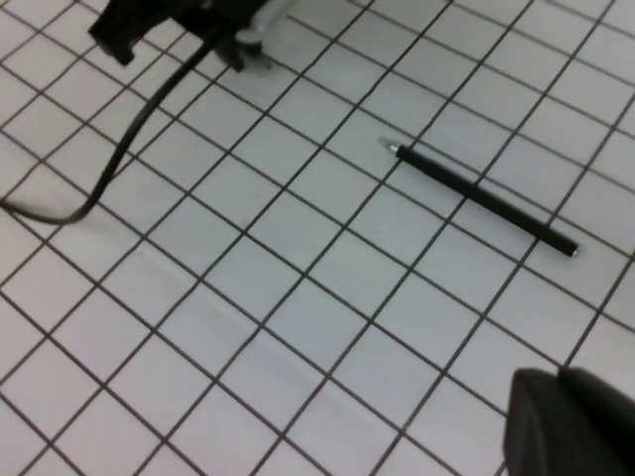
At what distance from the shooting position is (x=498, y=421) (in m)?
0.327

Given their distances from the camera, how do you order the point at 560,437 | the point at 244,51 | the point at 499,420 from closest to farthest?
the point at 560,437 → the point at 499,420 → the point at 244,51

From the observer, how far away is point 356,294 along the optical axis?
360mm

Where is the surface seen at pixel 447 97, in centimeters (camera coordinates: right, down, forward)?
(9.0, -10.5, 41.4)

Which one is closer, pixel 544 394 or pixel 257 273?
pixel 544 394

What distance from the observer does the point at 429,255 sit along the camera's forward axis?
1.206ft

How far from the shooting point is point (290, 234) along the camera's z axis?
1.240 ft

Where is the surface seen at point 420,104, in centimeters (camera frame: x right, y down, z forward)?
(7.1, -10.0, 41.2)

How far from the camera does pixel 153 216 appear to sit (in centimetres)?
38.8

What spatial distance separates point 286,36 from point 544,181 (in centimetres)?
21.0

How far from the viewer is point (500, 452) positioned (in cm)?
32.1

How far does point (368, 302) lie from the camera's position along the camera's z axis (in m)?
0.357

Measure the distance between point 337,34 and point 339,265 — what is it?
182 millimetres

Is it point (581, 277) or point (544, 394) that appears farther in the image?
point (581, 277)

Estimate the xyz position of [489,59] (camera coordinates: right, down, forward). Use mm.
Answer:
(122, -134, 424)

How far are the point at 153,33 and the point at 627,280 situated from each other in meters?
0.362

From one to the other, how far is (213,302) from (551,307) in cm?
19.8

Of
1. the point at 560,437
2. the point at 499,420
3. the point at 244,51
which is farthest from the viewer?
the point at 244,51

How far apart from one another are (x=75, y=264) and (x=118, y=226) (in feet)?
0.113

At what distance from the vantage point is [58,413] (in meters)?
0.341

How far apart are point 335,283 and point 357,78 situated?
154 mm

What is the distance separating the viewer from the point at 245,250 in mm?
375
